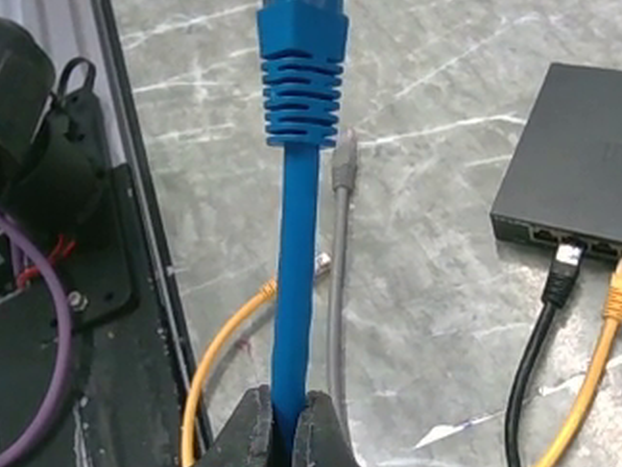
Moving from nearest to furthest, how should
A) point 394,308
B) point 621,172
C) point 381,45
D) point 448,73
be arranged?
point 621,172 < point 394,308 < point 448,73 < point 381,45

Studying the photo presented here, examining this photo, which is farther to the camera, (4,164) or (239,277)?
(239,277)

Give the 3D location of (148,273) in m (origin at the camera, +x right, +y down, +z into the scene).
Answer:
(-0.101, 0.026, 0.472)

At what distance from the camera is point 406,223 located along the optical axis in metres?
0.431

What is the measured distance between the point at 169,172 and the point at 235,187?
5.5cm

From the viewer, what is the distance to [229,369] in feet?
1.381

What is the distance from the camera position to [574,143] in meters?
0.391

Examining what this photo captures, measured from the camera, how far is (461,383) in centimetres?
37.2

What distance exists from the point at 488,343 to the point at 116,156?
29.2 cm

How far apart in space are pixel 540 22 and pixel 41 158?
0.311m

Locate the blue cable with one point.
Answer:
(298, 221)

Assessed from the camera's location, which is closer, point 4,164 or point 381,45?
point 4,164

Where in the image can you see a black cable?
[540,348]

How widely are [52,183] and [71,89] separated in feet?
0.489

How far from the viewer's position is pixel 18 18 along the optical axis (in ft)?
2.169

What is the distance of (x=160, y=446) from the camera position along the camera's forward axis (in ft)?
1.338

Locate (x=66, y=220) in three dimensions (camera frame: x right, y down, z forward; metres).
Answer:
(-0.156, -0.008, 0.485)

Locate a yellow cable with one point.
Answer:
[590,379]

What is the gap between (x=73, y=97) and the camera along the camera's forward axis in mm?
574

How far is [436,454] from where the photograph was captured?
357 mm
